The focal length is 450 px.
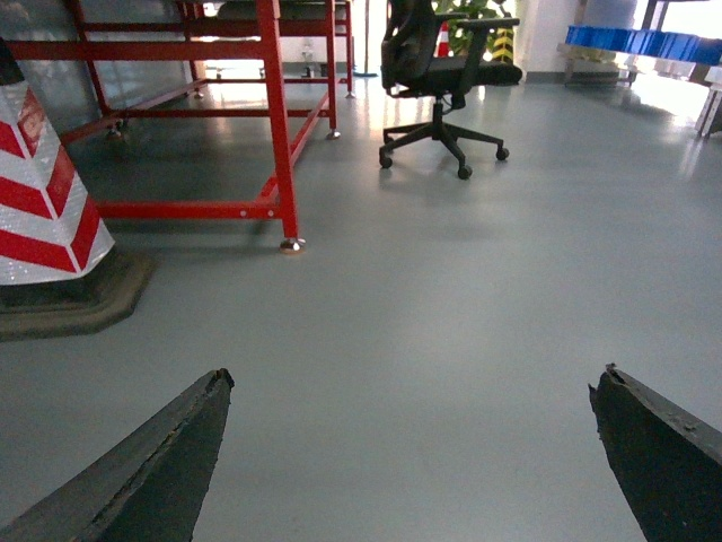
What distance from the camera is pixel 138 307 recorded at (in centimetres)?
112.9

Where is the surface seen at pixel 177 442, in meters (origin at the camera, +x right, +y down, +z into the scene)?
(-0.034, 0.029, 0.081)

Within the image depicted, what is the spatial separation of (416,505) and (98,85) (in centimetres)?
267.5

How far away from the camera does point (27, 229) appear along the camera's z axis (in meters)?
0.995

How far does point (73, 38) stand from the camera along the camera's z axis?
7.451ft

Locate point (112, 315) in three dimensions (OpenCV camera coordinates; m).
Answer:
(-0.606, 0.082, 1.067)

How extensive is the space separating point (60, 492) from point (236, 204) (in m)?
1.314

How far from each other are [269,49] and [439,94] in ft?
3.632

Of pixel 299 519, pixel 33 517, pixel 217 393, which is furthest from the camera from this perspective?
pixel 299 519

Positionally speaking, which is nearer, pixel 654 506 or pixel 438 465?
pixel 654 506

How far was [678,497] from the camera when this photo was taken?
0.075m

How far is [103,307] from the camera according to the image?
1.082 meters

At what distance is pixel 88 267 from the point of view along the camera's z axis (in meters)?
1.081

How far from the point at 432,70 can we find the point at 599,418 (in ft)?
6.421

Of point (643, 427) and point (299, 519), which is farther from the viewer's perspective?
point (299, 519)

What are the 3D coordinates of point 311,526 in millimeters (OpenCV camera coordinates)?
(-82, 367, 670)

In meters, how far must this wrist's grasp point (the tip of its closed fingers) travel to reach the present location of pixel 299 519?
0.678

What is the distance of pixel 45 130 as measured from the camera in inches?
39.41

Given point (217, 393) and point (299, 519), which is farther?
point (299, 519)

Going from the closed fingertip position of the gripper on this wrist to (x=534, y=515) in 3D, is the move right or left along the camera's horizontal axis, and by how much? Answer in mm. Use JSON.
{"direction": "right", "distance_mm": 245}

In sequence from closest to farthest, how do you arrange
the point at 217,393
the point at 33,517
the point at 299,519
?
the point at 33,517 < the point at 217,393 < the point at 299,519

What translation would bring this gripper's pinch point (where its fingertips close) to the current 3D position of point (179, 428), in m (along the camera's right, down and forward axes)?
(-0.043, 0.004, -0.020)

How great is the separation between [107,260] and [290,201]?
50.3 cm

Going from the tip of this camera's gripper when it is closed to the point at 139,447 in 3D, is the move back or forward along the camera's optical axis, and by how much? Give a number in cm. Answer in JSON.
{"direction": "back", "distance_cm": 2.5}

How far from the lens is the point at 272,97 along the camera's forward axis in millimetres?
1135

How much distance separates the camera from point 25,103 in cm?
95.0

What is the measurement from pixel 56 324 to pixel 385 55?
160.2 centimetres
